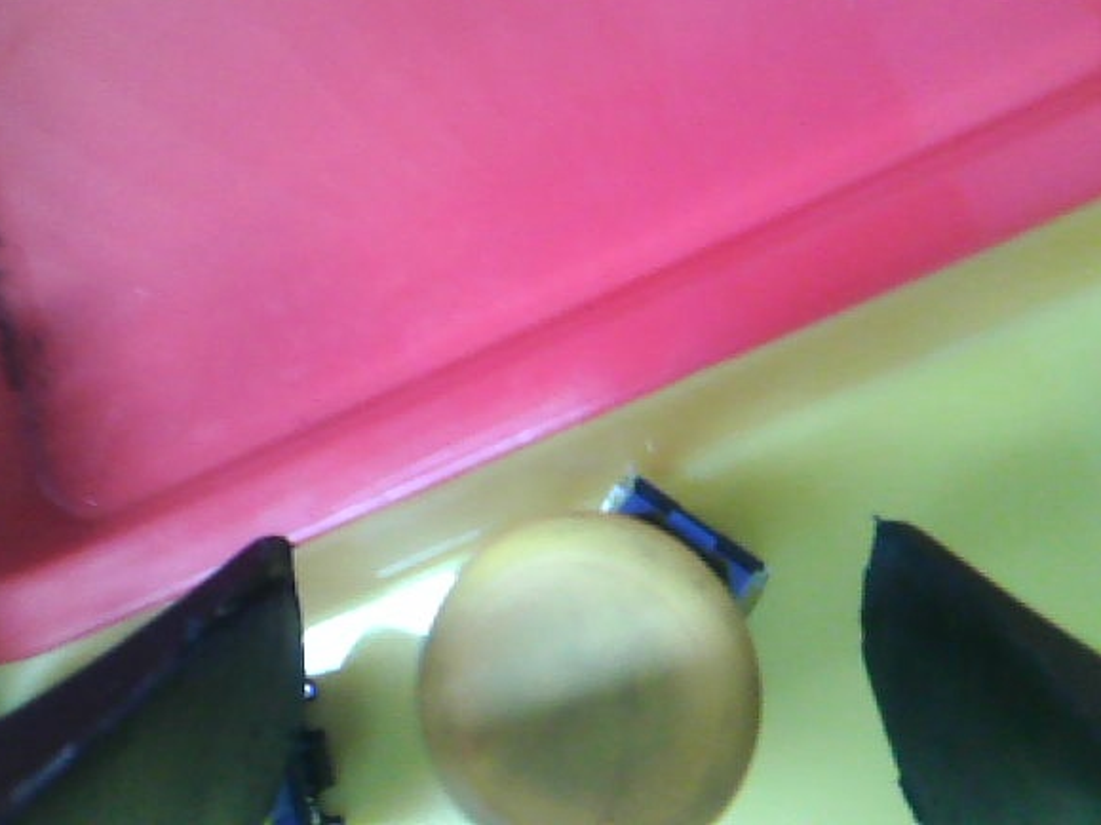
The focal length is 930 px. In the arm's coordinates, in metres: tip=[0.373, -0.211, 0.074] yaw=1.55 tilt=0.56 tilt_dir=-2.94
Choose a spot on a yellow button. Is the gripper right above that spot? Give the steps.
Yellow button: at (590, 664)
Spot straight below the gripper: (601, 603)
Offset right in the picture ≈ 0.001 m
Offset up in the picture ≈ -0.005 m
Picture right, in the arm's axes = (cos(yaw), sin(yaw)) = (cos(1.55), sin(1.55)) = (0.021, 1.000)
Picture up, in the arm's axes = (-sin(yaw), cos(yaw)) = (-1.000, 0.021)
Move = offset right * picture right + offset up * picture up = 0.001 * (0.021, 1.000) + (-0.005) * (-1.000, 0.021) = (0.005, 0.001) m
New position = tip + move = (0.373, -0.211) + (0.005, 0.001) = (0.378, -0.210) m
Distance to move = sqrt(0.005^2 + 0.001^2) = 0.005 m
Lined up (within 0.02 m)? 0.005 < 0.02, so yes
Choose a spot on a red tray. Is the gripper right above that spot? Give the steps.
Red tray: at (451, 158)
Spot straight below the gripper: (601, 603)
Offset right in the picture ≈ -0.037 m
Offset up in the picture ≈ 0.085 m
Picture right, in the arm's axes = (cos(yaw), sin(yaw)) = (cos(1.55), sin(1.55)) = (0.021, 1.000)
Picture up, in the arm's axes = (-sin(yaw), cos(yaw)) = (-1.000, 0.021)
Move = offset right * picture right + offset up * picture up = -0.037 * (0.021, 1.000) + 0.085 * (-1.000, 0.021) = (-0.086, -0.035) m
New position = tip + move = (0.373, -0.211) + (-0.086, -0.035) = (0.287, -0.246) m
Distance to move = sqrt((-0.086)^2 + (-0.035)^2) = 0.093 m
Lined up (within 0.02 m)? 0.093 >= 0.02, so no
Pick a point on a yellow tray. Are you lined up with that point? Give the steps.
Yellow tray: at (965, 407)
Spot straight below the gripper: (601, 603)
Offset right in the picture ≈ 0.059 m
Offset up in the picture ≈ 0.029 m
Picture right, in the arm's axes = (cos(yaw), sin(yaw)) = (cos(1.55), sin(1.55)) = (0.021, 1.000)
Picture up, in the arm's axes = (-sin(yaw), cos(yaw)) = (-1.000, 0.021)
Move = offset right * picture right + offset up * picture up = 0.059 * (0.021, 1.000) + 0.029 * (-1.000, 0.021) = (-0.028, 0.060) m
New position = tip + move = (0.373, -0.211) + (-0.028, 0.060) = (0.345, -0.151) m
Distance to move = sqrt((-0.028)^2 + 0.060^2) = 0.066 m
Lined up (within 0.02 m)? 0.066 >= 0.02, so no
